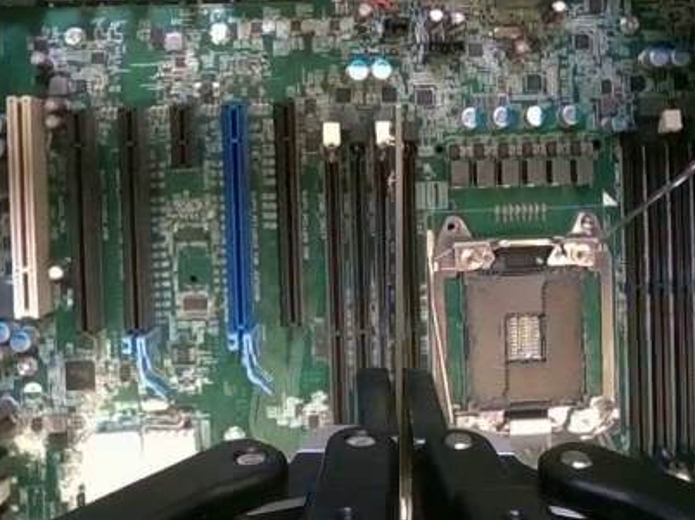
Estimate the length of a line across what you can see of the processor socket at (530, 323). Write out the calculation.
Real span ≈ 7.8 cm
Endpoints: (431, 327), (614, 321)
Apparent span = √((614 − 431)² + (327 − 321)²) = 183 px
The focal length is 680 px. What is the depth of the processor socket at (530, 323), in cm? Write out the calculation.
Depth = focal length × real span ÷ apparent span = 680 × 7.8 ÷ 183 = 29.0 cm
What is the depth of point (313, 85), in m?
0.279
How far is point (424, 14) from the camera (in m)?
0.280
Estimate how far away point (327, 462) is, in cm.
10.0
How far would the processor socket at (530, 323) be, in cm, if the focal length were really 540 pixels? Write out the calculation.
Depth = focal length × real span ÷ apparent span = 540 × 7.8 ÷ 183 = 23.0 cm
